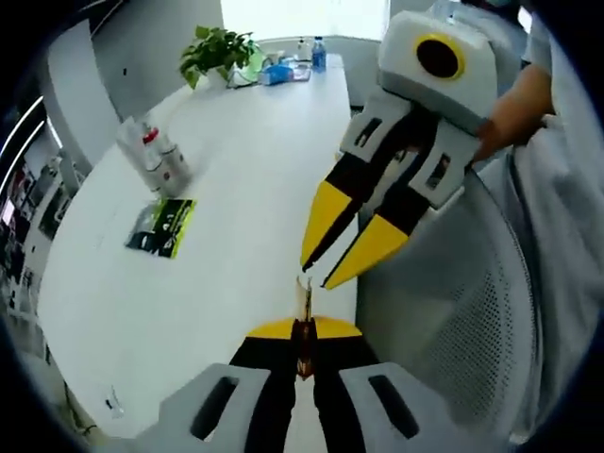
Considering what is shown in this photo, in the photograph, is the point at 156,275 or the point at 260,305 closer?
the point at 260,305

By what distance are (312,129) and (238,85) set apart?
23.38 inches

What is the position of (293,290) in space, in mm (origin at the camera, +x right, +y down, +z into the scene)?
(-14, 78, 237)

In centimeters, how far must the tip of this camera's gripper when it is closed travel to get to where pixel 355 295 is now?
12.7

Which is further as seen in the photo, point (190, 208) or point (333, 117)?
point (333, 117)

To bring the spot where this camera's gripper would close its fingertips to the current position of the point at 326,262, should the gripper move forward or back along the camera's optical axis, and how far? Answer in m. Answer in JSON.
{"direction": "forward", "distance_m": 0.130}

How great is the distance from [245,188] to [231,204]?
0.130ft

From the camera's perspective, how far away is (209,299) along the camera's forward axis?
0.758ft

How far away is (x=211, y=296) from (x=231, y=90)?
0.871m

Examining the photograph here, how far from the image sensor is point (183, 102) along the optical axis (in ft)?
2.383

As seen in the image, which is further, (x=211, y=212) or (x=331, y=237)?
(x=211, y=212)

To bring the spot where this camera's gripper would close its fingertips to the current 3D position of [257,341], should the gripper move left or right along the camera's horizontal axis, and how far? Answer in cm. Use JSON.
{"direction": "left", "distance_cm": 1.9}

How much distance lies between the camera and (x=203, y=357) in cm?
18.8

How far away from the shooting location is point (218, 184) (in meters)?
0.346

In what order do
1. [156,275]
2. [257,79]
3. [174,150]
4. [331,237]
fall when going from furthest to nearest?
[257,79] → [174,150] → [156,275] → [331,237]

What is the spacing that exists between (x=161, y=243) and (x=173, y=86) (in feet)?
9.210

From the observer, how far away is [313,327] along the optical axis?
9.7cm

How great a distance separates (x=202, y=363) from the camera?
0.182m

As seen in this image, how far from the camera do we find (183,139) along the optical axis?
1.554ft

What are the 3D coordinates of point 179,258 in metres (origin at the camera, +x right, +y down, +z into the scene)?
(-0.195, 0.049, 0.265)

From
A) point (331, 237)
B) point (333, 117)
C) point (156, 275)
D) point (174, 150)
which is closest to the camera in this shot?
point (331, 237)

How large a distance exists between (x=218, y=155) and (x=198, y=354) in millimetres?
390

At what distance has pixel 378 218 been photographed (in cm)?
9.6

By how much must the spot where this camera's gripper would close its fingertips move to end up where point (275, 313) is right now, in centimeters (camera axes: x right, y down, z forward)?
(-3.4, 5.4, 9.7)

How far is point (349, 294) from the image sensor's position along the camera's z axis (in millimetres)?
229

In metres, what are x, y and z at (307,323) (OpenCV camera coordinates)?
(0.001, 0.055, 0.104)

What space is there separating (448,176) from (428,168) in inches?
0.49
